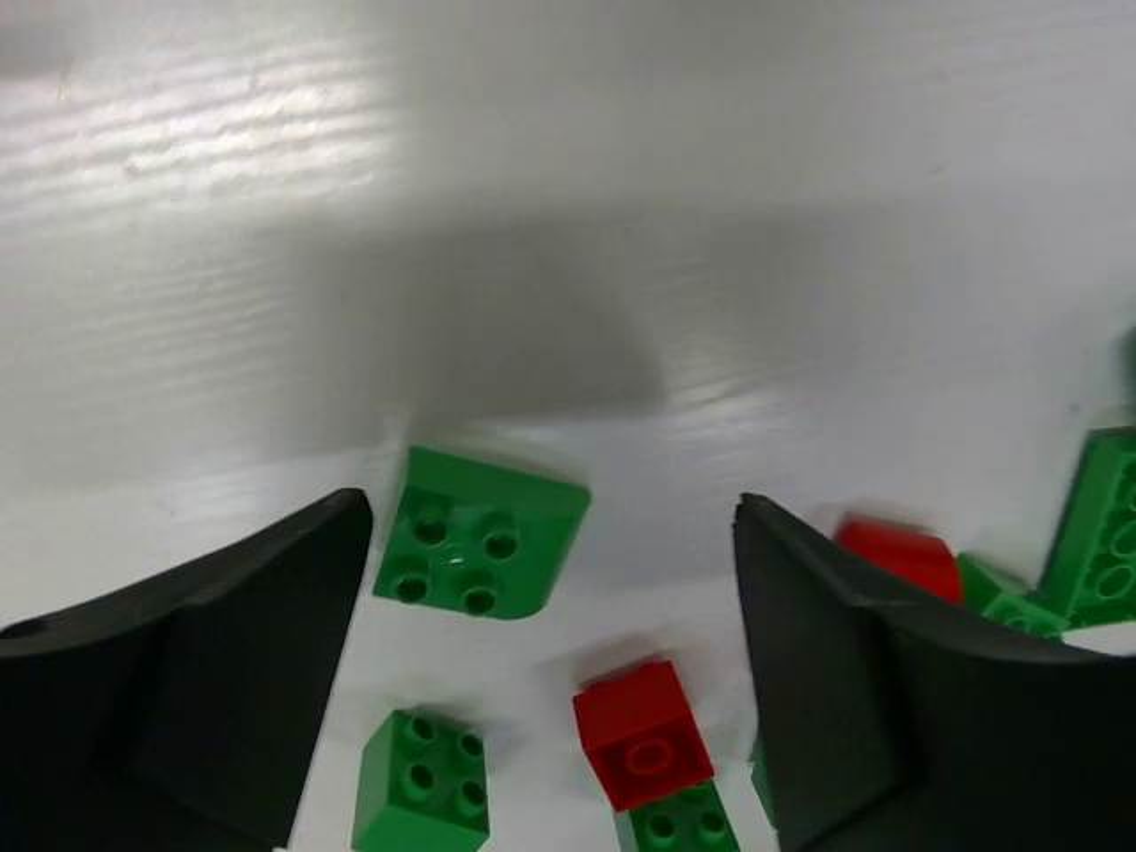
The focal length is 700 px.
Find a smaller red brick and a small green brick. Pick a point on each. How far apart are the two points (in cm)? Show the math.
Smaller red brick: at (641, 737), depth ~ 19.5 cm
Small green brick: at (687, 820), depth ~ 21.2 cm
Gap across the image ~ 3.7 cm
Depth gap = 21.2 - 19.5 = 1.7 cm
Straight-line distance = sqrt(gap across the image**2 + depth gap**2) = sqrt(3.7**2 + 1.7**2) = 4.1 cm
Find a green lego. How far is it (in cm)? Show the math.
Pixel: (483, 533)
Opposite edges: (394, 520), (563, 560)
Size in the image = sqrt((563 - 394)**2 + (560 - 520)**2) = 174 px
Actual size ~ 4.1 cm
Distance = focal length * actual size / size in the image = 700 * 4.1 / 174 = 16.5 cm
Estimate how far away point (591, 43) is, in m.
0.136
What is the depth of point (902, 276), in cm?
16.8
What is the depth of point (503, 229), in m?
0.149
